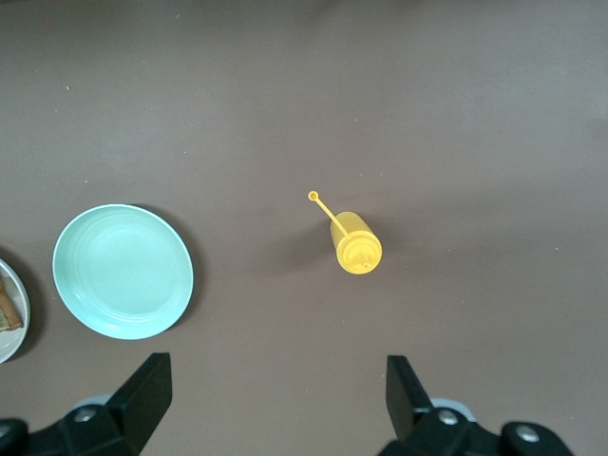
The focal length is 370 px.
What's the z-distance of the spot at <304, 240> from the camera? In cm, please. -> 52.7 centimeters
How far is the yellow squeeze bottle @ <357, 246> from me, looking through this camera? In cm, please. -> 37.6 centimeters
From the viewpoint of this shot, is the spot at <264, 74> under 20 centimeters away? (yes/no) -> No
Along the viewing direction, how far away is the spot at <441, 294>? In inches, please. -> 21.2 inches
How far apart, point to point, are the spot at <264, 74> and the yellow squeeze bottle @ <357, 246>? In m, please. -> 0.271 meters
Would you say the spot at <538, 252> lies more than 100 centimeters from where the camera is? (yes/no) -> No
